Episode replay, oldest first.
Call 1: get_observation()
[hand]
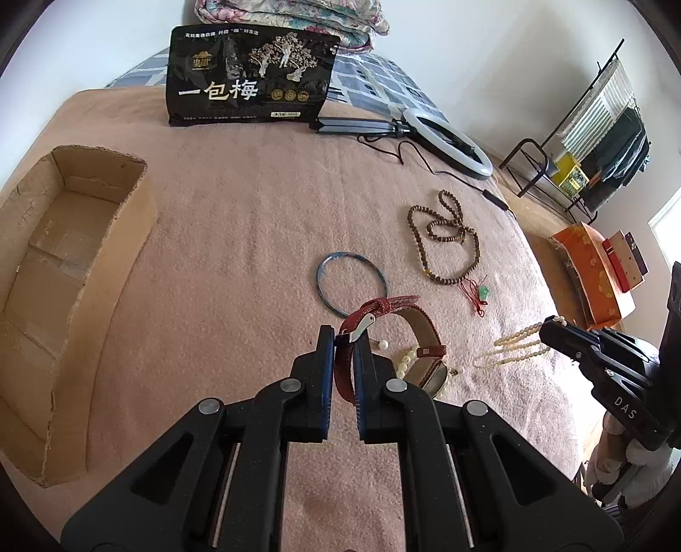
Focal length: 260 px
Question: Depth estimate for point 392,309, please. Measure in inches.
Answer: 4.9 inches

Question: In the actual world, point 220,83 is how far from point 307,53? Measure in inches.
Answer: 5.0 inches

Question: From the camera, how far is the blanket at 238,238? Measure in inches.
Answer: 8.8 inches

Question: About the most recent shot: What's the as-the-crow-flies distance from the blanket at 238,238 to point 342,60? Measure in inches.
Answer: 36.3 inches

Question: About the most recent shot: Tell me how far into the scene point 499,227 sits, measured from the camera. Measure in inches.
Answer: 16.4 inches

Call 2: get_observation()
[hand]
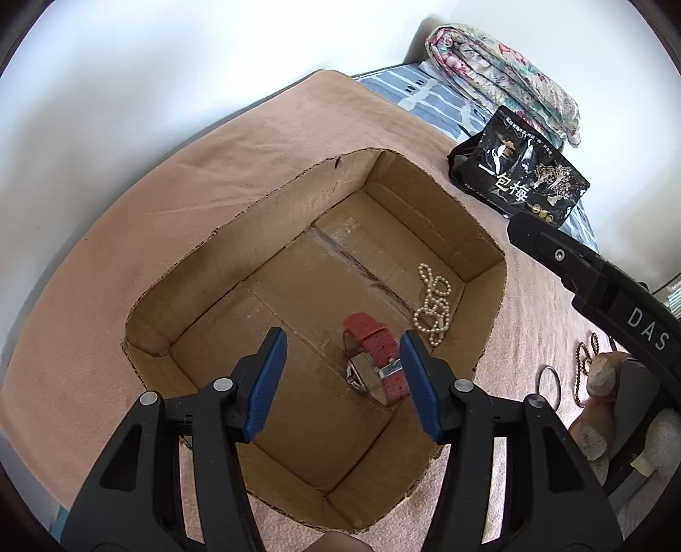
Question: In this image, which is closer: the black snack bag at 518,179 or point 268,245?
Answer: point 268,245

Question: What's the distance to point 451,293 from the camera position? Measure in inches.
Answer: 9.5 inches

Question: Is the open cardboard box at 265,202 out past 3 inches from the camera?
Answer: yes

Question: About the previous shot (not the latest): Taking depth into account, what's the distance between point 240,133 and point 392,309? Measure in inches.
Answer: 12.5 inches

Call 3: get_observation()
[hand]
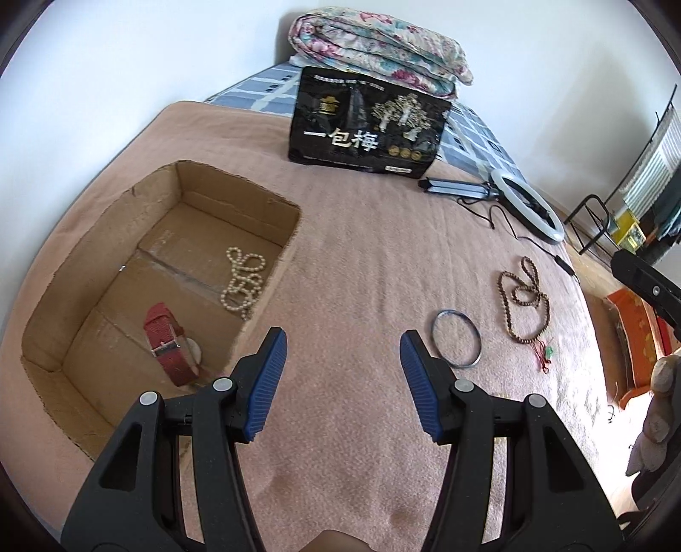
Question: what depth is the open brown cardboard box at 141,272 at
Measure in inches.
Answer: 8.0 inches

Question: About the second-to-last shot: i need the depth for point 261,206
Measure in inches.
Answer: 6.2 inches

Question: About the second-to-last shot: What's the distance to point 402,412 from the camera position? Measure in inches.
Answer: 6.6 inches

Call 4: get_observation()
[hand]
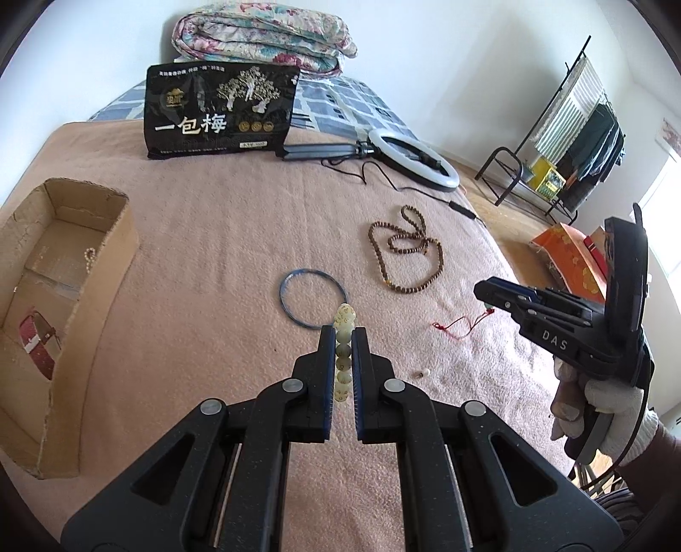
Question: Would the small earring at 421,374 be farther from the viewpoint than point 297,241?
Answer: no

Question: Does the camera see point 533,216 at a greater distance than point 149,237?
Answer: yes

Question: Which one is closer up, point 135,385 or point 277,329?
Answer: point 135,385

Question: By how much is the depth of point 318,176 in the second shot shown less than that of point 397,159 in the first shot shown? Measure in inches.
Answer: 8.2 inches

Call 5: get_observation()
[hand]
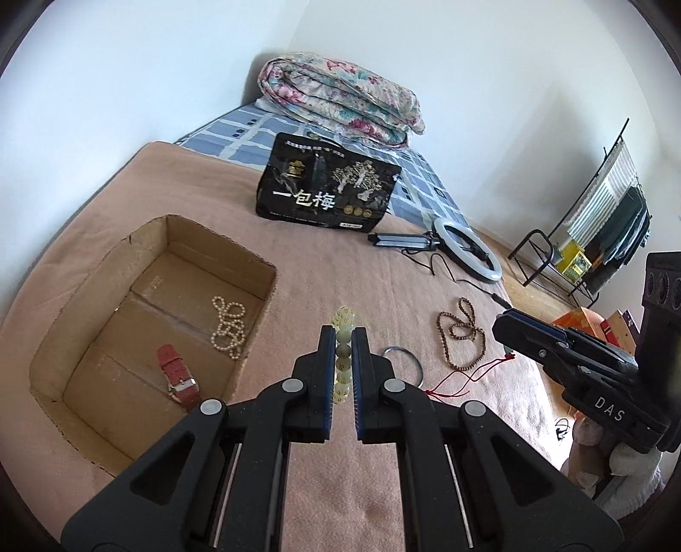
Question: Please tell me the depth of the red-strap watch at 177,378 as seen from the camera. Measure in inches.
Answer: 6.3 inches

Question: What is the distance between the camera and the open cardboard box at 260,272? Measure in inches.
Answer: 11.2 inches

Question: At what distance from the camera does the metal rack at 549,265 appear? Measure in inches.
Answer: 62.6 inches

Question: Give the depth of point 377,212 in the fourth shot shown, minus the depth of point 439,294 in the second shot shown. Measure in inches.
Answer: 6.4 inches

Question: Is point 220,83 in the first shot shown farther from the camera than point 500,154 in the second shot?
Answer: no

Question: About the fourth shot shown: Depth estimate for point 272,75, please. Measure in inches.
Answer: 11.9 inches

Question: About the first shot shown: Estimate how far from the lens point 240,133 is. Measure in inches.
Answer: 12.0 inches

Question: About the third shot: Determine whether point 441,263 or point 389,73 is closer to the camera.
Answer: point 441,263

